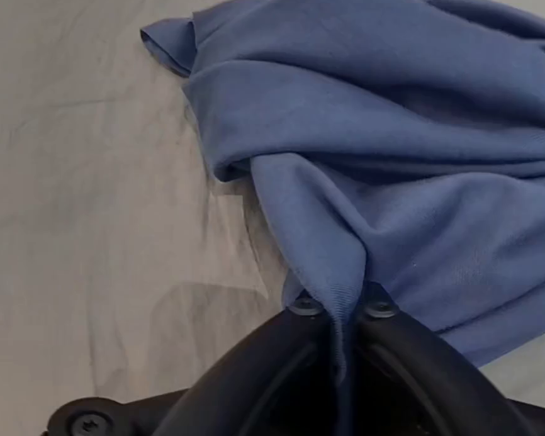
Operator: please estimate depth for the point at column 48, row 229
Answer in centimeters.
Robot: around 16.3 centimeters
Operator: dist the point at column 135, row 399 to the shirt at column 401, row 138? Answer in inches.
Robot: around 5.8 inches
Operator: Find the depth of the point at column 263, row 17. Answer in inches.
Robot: around 5.8 inches
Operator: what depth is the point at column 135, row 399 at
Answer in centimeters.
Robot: around 13.2 centimeters
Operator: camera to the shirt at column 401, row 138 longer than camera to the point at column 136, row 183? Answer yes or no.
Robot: no
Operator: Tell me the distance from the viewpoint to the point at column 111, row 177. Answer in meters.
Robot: around 0.179 meters
